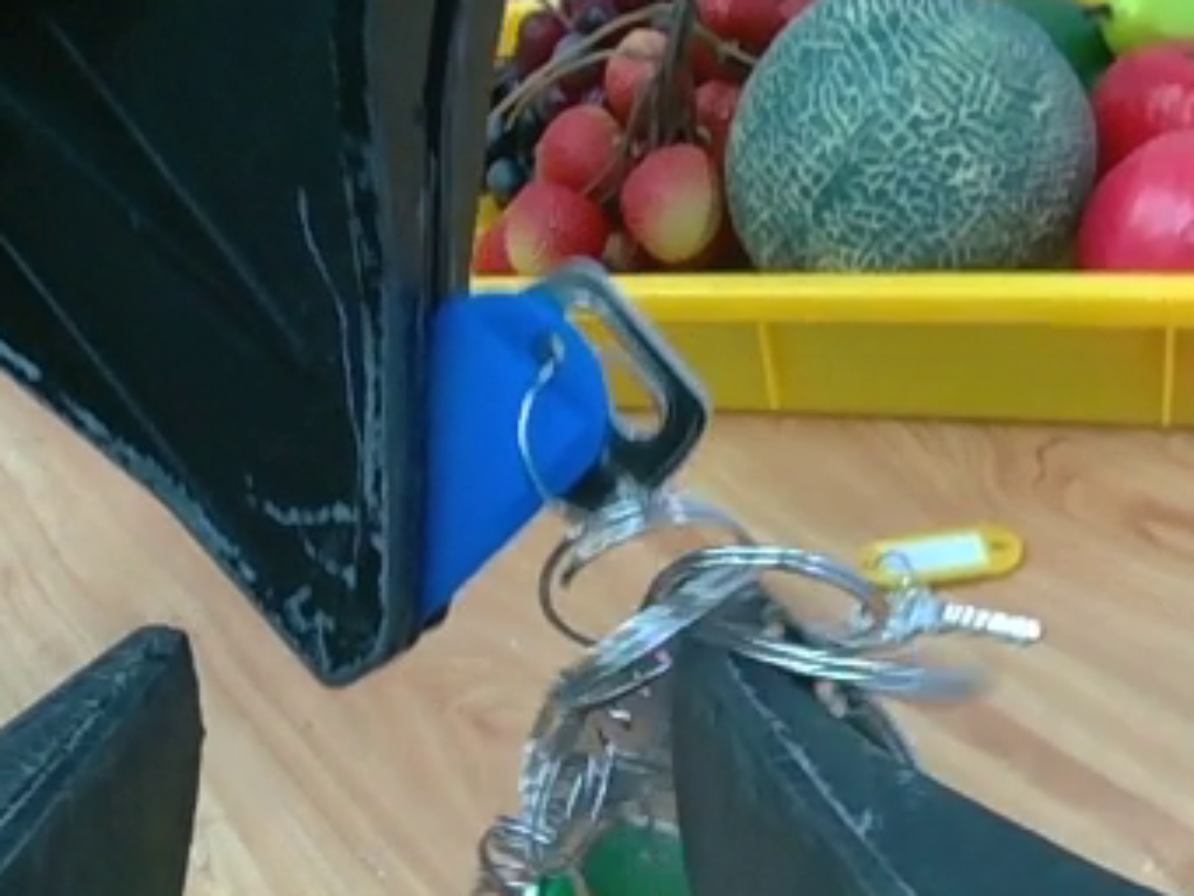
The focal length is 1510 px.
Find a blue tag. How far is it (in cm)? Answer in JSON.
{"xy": [498, 334], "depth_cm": 14.9}
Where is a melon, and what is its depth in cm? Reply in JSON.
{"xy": [912, 127], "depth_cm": 45.9}
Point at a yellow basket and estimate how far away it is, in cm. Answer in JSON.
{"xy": [1167, 351], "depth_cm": 44.4}
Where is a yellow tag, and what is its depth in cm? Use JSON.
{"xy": [961, 554], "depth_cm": 45.3}
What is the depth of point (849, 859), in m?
0.090
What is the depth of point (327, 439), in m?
0.153
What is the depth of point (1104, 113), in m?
0.511
